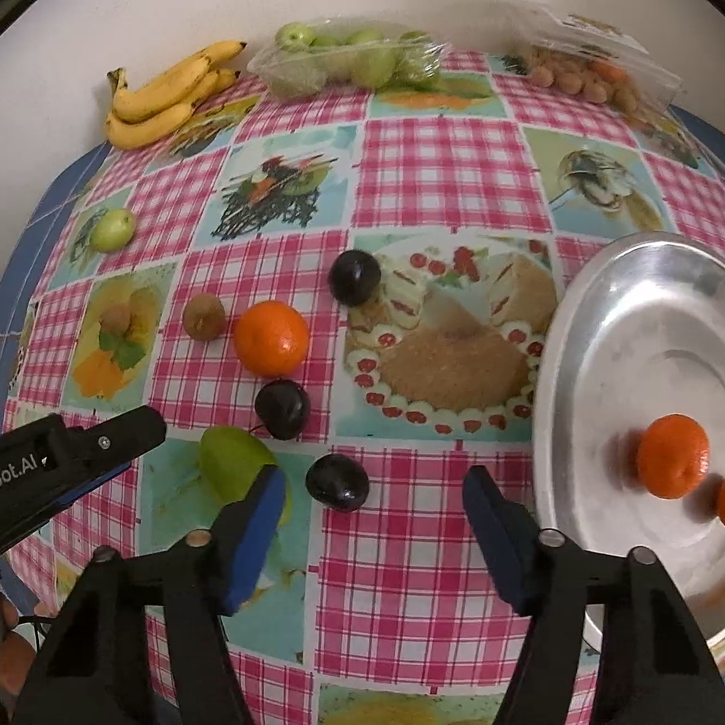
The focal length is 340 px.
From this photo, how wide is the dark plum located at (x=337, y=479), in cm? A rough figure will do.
3cm
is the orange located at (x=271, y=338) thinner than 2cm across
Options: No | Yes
No
